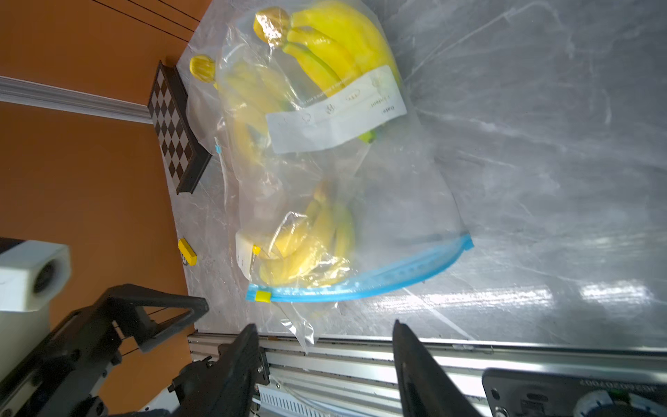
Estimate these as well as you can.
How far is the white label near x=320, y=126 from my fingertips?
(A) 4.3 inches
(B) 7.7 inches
(B) 7.7 inches
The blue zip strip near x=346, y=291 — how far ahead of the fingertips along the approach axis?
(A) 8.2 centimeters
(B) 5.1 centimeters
(A) 8.2 centimeters
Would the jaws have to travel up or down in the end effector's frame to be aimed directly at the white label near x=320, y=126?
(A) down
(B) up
(B) up
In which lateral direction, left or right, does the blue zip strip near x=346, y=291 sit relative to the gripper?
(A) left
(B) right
(B) right
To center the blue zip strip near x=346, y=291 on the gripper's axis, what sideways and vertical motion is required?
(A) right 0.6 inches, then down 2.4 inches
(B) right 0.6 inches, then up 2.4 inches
(A) right 0.6 inches, then down 2.4 inches
